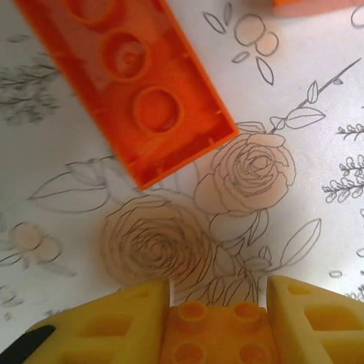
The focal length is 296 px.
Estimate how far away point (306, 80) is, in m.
0.088
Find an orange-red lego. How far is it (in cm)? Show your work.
Position in the image: (131, 80)
Edges: (80, 98), (181, 30)
Size in the image = sqrt((181 - 80)^2 + (98 - 30)^2) = 122 px
Physical size ≈ 3.1 cm
Distance from the camera = focal length * physical size / size in the image = 296 * 3.1 / 122 = 7.5 cm
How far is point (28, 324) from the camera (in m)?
0.109
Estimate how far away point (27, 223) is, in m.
0.098
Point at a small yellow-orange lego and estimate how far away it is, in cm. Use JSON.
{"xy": [213, 338], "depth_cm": 7.9}
